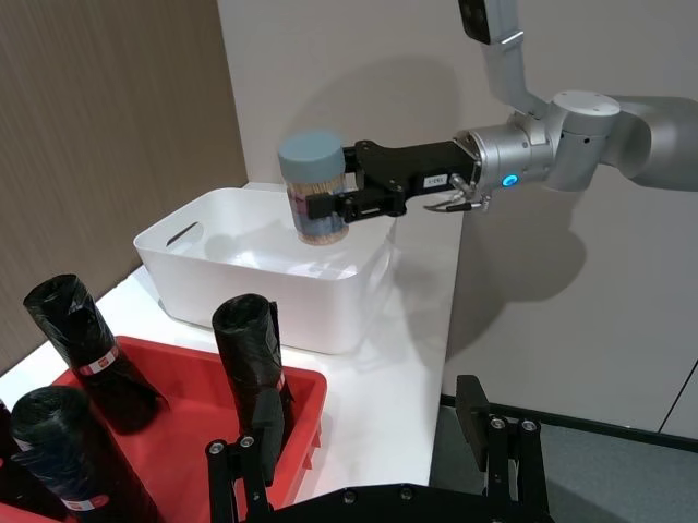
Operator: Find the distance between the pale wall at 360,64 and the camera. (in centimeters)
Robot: about 79.8 centimeters
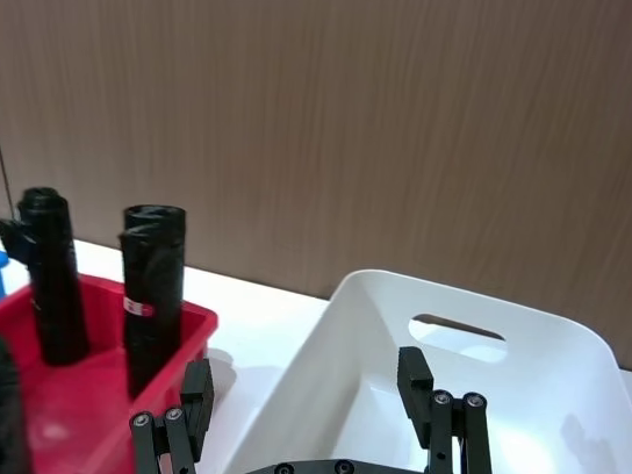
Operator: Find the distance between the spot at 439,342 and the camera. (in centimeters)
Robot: about 49.6 centimeters
